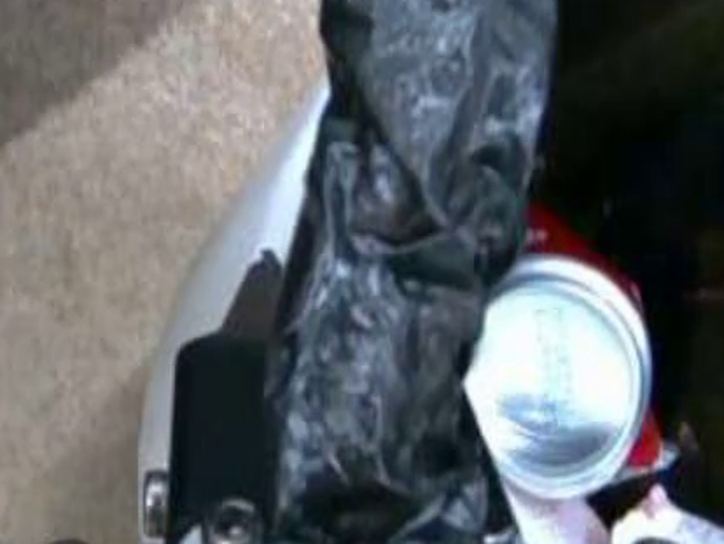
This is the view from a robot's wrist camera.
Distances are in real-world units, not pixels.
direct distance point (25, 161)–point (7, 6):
3 inches.
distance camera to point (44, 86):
17 inches.
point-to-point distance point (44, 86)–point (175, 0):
4 inches.
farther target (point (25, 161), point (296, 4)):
Point (296, 4).
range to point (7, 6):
17 inches.
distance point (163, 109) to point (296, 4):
4 inches.
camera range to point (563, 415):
9 inches.
